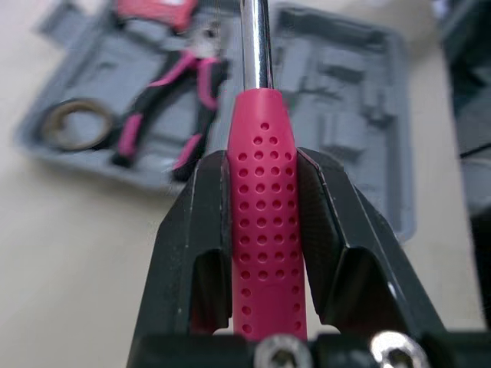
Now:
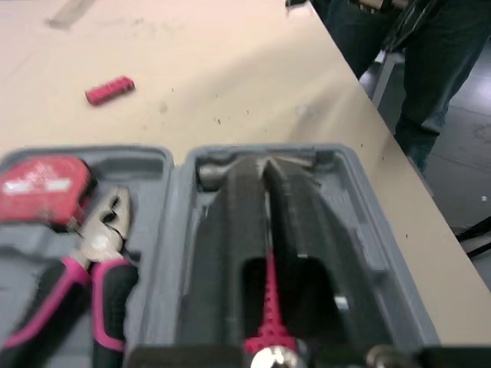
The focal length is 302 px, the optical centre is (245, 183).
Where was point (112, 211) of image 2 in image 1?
[213, 30]
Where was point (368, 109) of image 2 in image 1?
[429, 14]
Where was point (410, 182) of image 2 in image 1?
[437, 78]
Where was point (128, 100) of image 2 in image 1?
out of view
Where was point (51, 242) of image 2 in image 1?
[168, 40]
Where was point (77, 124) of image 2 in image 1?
out of view
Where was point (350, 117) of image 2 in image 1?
[410, 17]
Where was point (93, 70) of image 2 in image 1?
out of view
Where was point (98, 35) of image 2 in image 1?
out of view
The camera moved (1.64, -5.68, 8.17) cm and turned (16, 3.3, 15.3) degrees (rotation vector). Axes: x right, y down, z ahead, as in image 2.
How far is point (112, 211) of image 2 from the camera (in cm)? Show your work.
In image 1: (213, 30)
Lens distortion: small
Corrected for the turn = (213, 30) rotated by (-16, -3.3, -15.3) degrees = (173, 138)
Parallax in y = 138 - 211 = -73 px
Pixels from centre = 138 - 183 = -45 px
Depth = (focal length * move down - pixels from centre * move ahead) / parallax = (302 * (-5.68) - (-45) * 8.17) / (-73) = (-1715.36 - (-367.65)) / (-73) = -1347.71 / (-73) = 18.5 cm
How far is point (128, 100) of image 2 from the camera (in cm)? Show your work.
In image 1: out of view, so can't triangulate
Estimated depth ~ 29.9 cm
